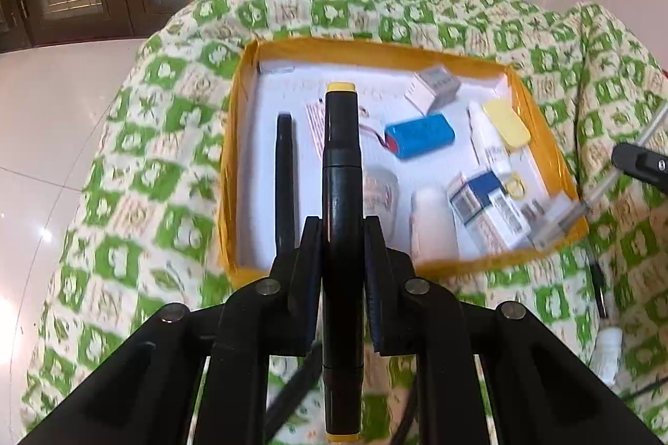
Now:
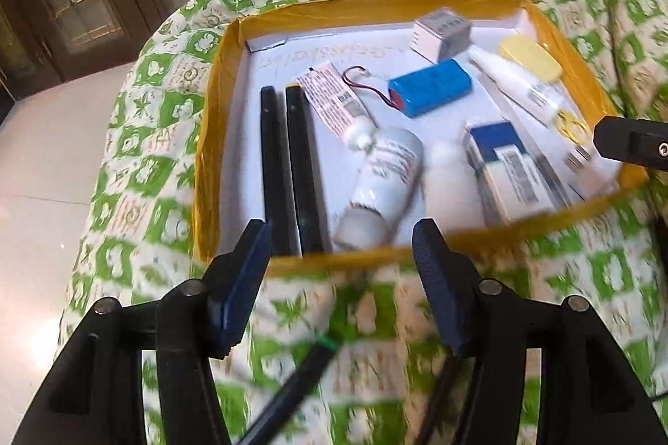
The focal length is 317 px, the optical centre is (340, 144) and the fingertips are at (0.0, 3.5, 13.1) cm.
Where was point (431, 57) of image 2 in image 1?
[422, 108]
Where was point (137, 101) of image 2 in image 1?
[143, 99]
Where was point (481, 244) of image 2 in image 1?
[450, 271]
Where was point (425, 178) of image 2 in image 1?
[413, 216]
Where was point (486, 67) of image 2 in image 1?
[467, 123]
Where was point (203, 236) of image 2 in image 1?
[229, 247]
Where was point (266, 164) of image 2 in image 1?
[279, 186]
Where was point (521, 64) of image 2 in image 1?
[496, 126]
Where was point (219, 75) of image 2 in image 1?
[239, 94]
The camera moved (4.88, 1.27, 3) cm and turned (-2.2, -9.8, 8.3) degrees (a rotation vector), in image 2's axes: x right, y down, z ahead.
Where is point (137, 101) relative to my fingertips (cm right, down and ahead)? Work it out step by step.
Match in image 1: (143, 99)
Lens distortion: too large to triangulate
Depth by eye ~ 26.3 cm
Right of the camera ~ -20.0 cm
Down from the camera ~ -4.3 cm
From the fingertips = (right, down, depth) - fingertips = (-20.0, -4.3, 26.3) - (0.0, 3.5, 13.1) = (-20.0, -7.8, 13.2) cm
Would closing now pinch that exact spot? no
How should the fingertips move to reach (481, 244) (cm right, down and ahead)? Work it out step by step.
Match in image 1: (450, 271)
Lens distortion: too large to triangulate
Depth by eye ~ 16.1 cm
Right of the camera ~ 8.0 cm
Down from the camera ~ 5.7 cm
From the fingertips = (right, down, depth) - fingertips = (8.0, 5.7, 16.1) - (0.0, 3.5, 13.1) = (8.0, 2.2, 3.0) cm
Would closing now pinch that exact spot? no
